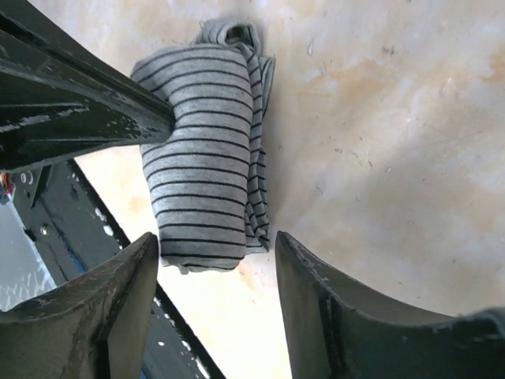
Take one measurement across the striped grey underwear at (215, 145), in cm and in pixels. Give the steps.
True span ≈ 5.7 cm
Edges: (142, 155), (261, 139)
Span in the image = √((261 − 142)² + (155 − 139)²) = 120 px
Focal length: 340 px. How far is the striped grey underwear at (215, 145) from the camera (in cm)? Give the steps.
Distance from the camera = focal length × true span ÷ span in the image = 340 × 5.7 ÷ 120 = 16.1 cm
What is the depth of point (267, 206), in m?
0.175
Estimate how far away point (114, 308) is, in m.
0.087
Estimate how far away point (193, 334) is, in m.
0.226
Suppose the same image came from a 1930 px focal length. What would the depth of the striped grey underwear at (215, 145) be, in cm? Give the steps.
Distance from the camera = focal length × true span ÷ span in the image = 1930 × 5.7 ÷ 120 = 91.7 cm
